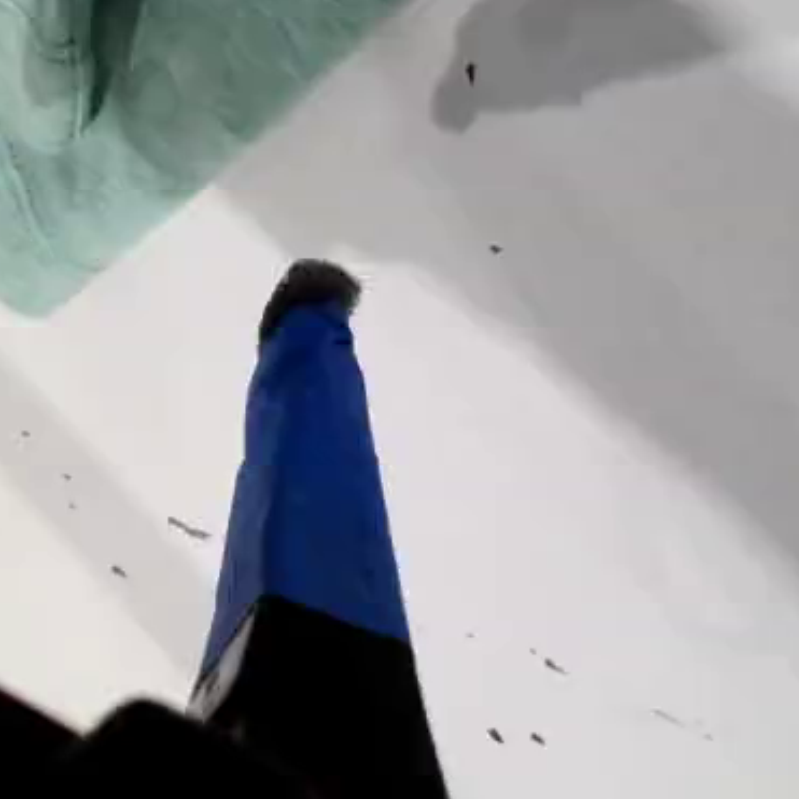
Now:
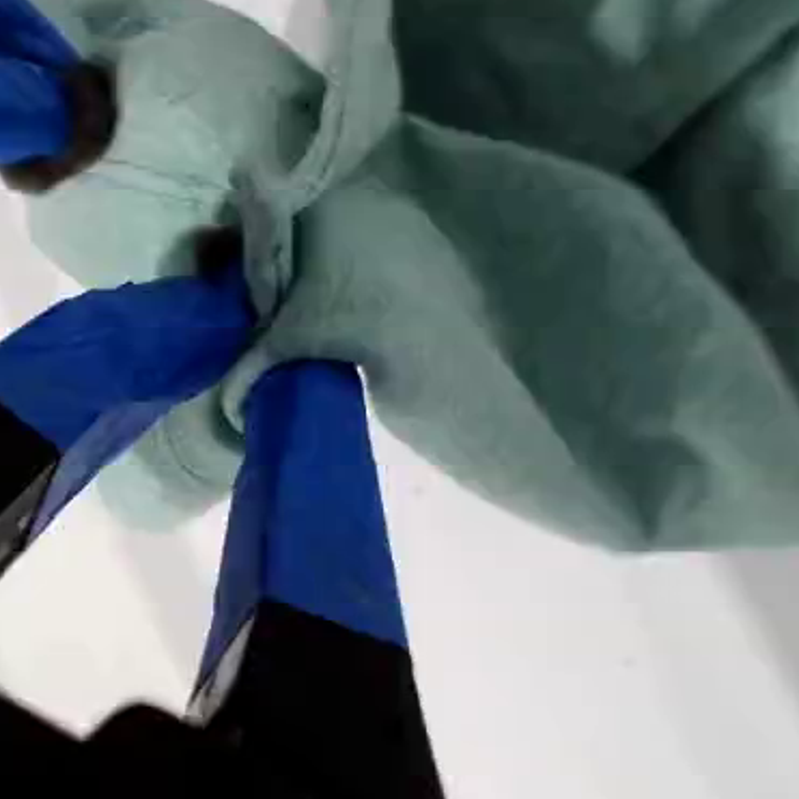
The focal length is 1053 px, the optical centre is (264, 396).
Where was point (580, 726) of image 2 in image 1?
[425, 374]
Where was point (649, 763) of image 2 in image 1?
[521, 399]
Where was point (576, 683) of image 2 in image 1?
[408, 318]
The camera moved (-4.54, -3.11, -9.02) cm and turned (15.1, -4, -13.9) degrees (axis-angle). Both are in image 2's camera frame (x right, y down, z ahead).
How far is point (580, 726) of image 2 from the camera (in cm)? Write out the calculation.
Match in image 1: (425, 374)
Lens distortion: small
Corrected for the turn = (425, 374) rotated by (-15.1, 4, 13.9) degrees = (474, 707)
Shift in x = 474 − 580 = -106 px
Pixels from centre = 474 − 264 = 210 px
Depth = (focal length × move right − pixels from centre × move ahead) ÷ shift = (1053 × (-4.54) − 210 × (-9.02)) ÷ (-106) = (-4780.62 − (-1894.2)) ÷ (-106) = -2886.42 ÷ (-106) = 27.2 cm
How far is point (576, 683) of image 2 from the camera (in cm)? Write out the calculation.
Match in image 1: (408, 318)
Lens distortion: small
Corrected for the turn = (408, 318) rotated by (-15.1, 4, 13.9) degrees = (468, 644)
Shift in x = 468 − 576 = -108 px
Pixels from centre = 468 − 264 = 204 px
Depth = (focal length × move right − pixels from centre × move ahead) ÷ shift = (1053 × (-4.54) − 204 × (-9.02)) ÷ (-108) = (-4780.62 − (-1840.08)) ÷ (-108) = -2940.54 ÷ (-108) = 27.2 cm
